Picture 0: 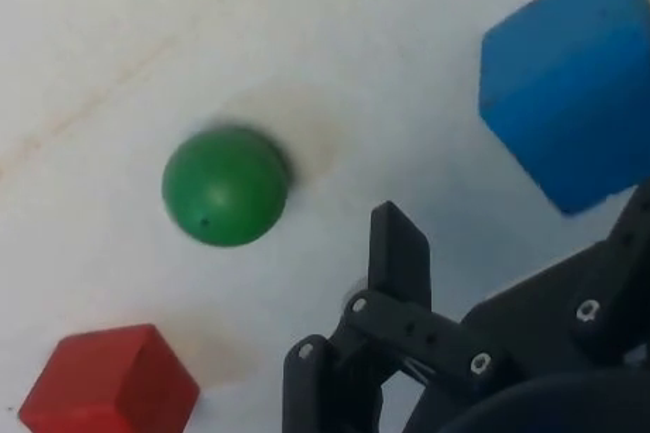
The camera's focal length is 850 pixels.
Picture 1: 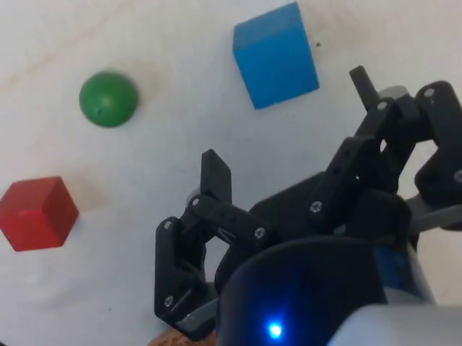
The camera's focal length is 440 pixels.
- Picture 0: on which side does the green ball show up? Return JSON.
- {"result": "left"}
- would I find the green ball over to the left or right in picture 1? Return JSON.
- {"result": "left"}
